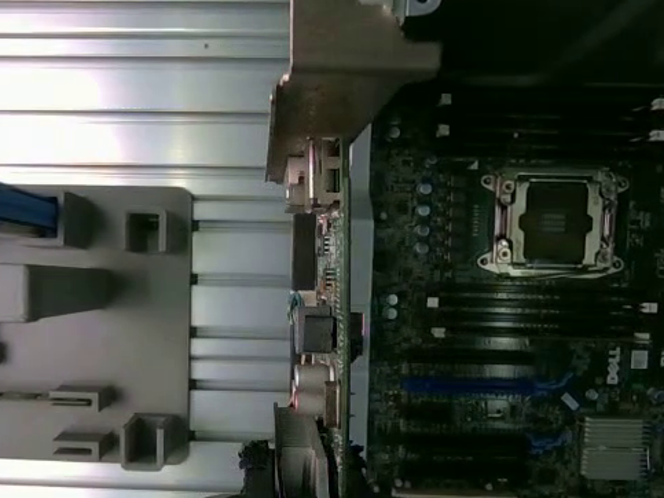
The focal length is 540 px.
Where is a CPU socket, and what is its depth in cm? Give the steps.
Location: (553, 213)
Edge pixels: (493, 221), (614, 224)
Size in pixels = √((614 − 493)² + (224 − 221)²) = 121 px
Physical size ≈ 8.4 cm
Distance from the camera = focal length × physical size ÷ size in pixels = 540 × 8.4 ÷ 121 = 37.5 cm
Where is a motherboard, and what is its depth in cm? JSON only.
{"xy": [543, 285], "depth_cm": 37.7}
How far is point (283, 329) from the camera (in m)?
0.40
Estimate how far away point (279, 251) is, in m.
0.40
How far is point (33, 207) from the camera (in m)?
0.33
